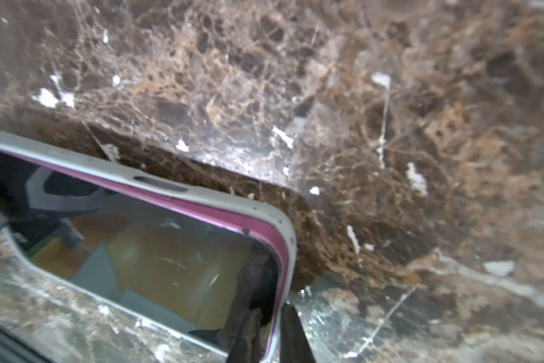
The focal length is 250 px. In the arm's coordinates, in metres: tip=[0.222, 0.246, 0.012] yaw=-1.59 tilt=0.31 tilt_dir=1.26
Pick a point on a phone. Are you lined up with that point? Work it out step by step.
Phone: at (149, 224)
Where the gripper would land: (268, 318)
Error right in the image ≈ -0.049 m
Error up in the image ≈ 0.031 m
Image right, in the arm's axes = (cos(yaw), sin(yaw)) = (cos(-1.59), sin(-1.59)) = (-0.019, -1.000)
Image up, in the arm's axes = (-sin(yaw), cos(yaw)) = (1.000, -0.019)
Move = error right × image right + error up × image up = -0.049 × (-0.019, -1.000) + 0.031 × (1.000, -0.019) = (0.032, 0.048) m
New position = tip + move = (0.222, 0.246) + (0.032, 0.048) = (0.254, 0.294) m
Distance to move = √(0.032² + 0.048²) = 0.058 m
Lined up (within 0.02 m)? 0.058 ≥ 0.02, so no
